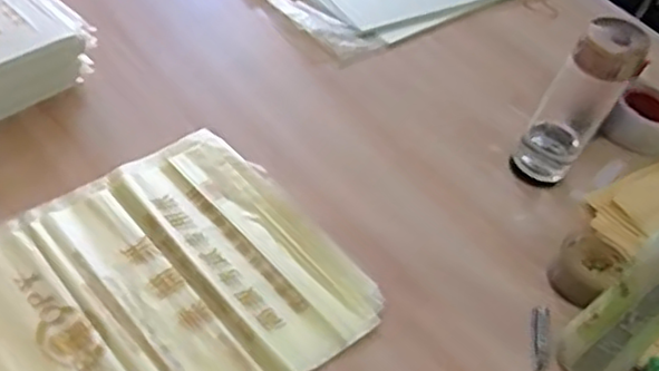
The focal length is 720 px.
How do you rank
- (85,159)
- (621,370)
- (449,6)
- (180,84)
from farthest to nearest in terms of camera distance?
(449,6)
(180,84)
(85,159)
(621,370)

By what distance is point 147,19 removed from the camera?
95.7 centimetres

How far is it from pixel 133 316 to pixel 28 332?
96 mm

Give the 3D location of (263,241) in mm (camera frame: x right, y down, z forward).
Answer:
(-69, 58, 739)

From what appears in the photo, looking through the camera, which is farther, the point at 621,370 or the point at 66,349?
the point at 621,370

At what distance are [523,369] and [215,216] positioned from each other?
13.19 inches

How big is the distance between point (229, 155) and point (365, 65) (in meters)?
0.263

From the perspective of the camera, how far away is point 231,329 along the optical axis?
2.163ft

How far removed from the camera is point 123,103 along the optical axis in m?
0.854

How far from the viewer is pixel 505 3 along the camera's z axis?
3.652 ft

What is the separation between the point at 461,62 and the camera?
3.296ft

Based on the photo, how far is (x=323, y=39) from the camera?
3.254ft

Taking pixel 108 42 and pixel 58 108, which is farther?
pixel 108 42

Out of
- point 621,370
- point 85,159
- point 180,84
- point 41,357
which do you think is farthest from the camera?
point 180,84

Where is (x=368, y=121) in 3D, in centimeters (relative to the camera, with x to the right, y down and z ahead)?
(4.5, -7.8, 92.6)

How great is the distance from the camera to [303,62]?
967mm

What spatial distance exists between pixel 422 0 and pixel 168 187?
51.5 centimetres

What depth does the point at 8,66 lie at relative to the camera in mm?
738

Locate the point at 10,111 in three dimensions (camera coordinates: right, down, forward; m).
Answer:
(-0.363, -0.085, 0.783)

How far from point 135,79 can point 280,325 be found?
390 mm

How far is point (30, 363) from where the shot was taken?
59.4 centimetres

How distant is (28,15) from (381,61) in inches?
17.71
